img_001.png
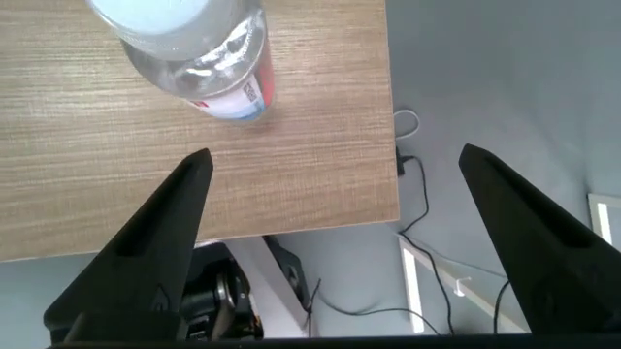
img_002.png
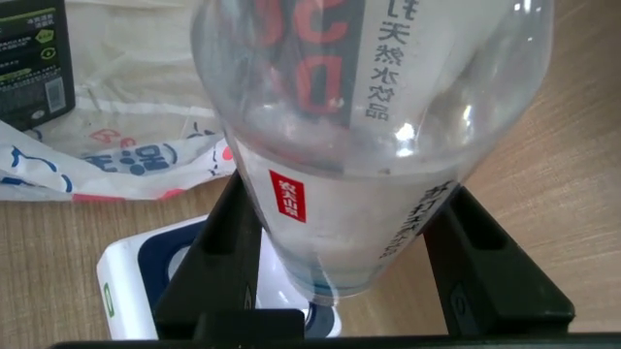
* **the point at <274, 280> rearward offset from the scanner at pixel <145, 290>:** 28mm
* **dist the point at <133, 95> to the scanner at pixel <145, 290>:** 165mm
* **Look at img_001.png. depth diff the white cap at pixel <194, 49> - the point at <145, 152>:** -172mm
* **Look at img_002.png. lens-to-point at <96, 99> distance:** 242mm
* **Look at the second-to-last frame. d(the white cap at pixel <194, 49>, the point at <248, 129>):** 179mm
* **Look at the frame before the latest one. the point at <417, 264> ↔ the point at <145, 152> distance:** 1039mm
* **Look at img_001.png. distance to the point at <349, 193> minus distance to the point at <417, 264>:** -816mm
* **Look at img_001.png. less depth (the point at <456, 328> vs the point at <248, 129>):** The point at <248, 129>
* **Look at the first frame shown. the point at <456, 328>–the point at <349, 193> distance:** 1122mm
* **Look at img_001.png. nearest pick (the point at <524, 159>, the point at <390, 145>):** The point at <390, 145>
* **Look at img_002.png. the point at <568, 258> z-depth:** 358mm
